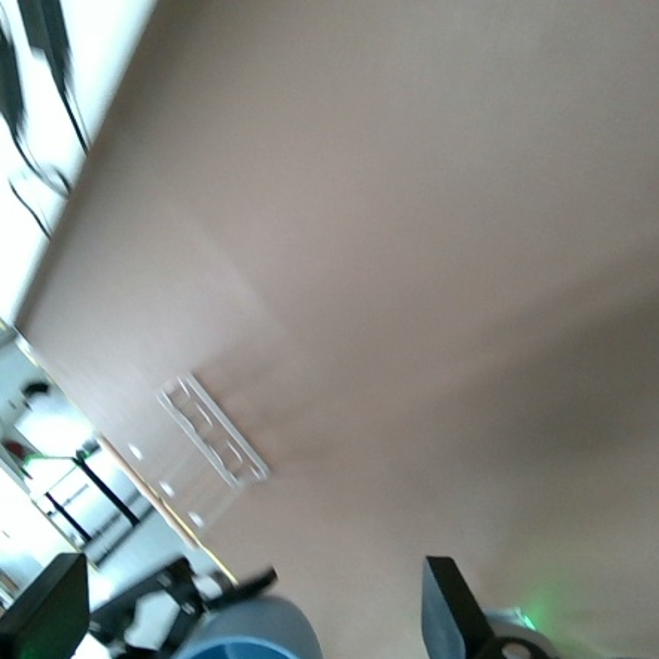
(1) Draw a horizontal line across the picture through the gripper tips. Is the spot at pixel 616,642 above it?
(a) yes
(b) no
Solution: b
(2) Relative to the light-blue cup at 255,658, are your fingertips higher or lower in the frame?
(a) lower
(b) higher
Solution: b
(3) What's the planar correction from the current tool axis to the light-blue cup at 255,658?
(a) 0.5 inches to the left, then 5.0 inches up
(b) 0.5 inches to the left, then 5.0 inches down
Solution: b
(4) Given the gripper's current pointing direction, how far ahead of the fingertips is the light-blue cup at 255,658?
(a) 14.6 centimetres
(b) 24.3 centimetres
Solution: a
